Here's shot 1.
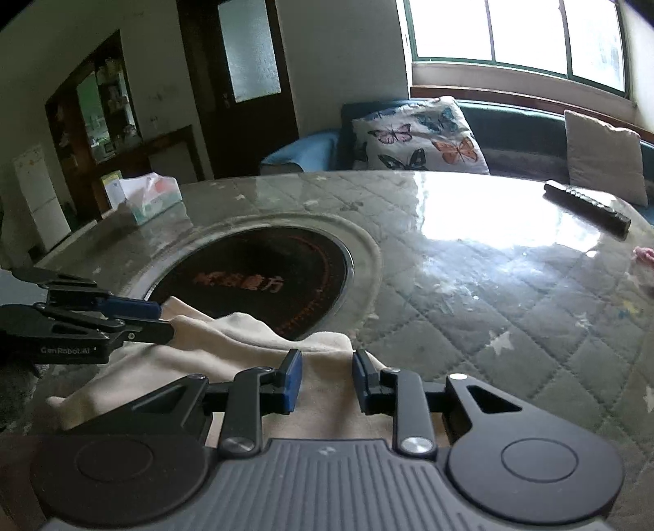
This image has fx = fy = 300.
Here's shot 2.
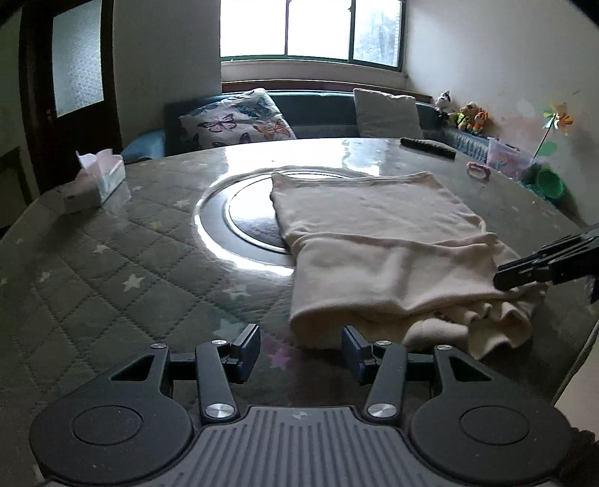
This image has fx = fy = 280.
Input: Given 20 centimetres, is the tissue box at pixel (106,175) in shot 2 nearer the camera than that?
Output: No.
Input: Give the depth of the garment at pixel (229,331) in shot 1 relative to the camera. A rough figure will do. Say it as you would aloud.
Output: Nineteen centimetres.
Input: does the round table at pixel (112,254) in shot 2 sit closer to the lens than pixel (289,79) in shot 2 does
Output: Yes.
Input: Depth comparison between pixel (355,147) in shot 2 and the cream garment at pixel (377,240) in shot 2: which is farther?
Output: Pixel (355,147) in shot 2.
